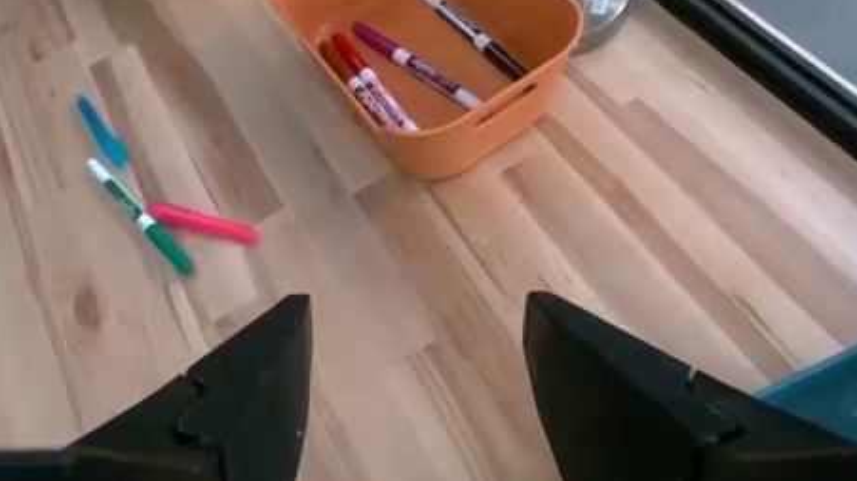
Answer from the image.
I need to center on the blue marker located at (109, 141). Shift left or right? Left
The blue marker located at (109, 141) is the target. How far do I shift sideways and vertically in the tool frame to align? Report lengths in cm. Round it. Left: 22 cm and down: 6 cm
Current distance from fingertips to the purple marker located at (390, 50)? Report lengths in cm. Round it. 39 cm
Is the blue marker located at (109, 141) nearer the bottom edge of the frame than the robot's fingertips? No
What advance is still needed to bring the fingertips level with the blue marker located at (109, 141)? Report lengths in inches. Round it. 15 in
